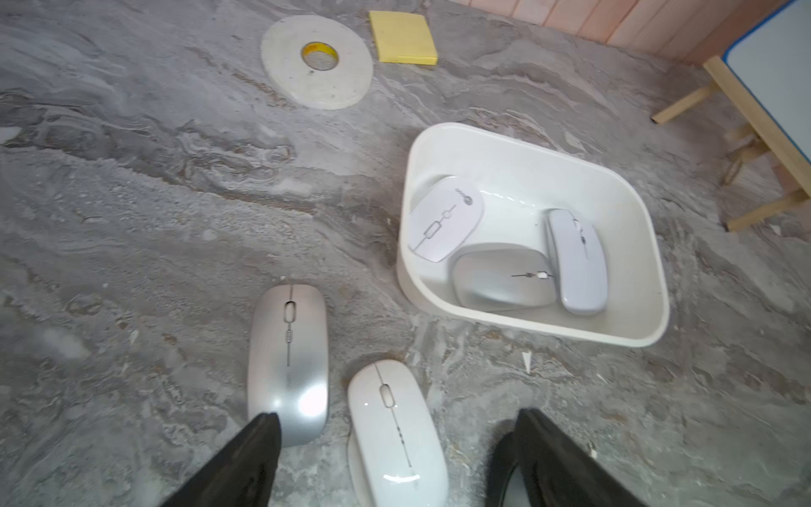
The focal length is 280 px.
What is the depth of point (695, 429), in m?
0.288
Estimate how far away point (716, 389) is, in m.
0.311
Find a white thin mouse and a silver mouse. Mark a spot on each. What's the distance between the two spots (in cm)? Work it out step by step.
White thin mouse: pixel (581, 270), depth ≈ 28.8 cm
Silver mouse: pixel (288, 363), depth ≈ 20.0 cm
Gap in the image plane ≈ 26.9 cm
Depth gap = 28.8 − 20.0 = 8.8 cm
Straight-line distance = √(gap in the image plane² + depth gap²) = √(26.9² + 8.8²) = 28.3 cm
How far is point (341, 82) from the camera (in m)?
0.316
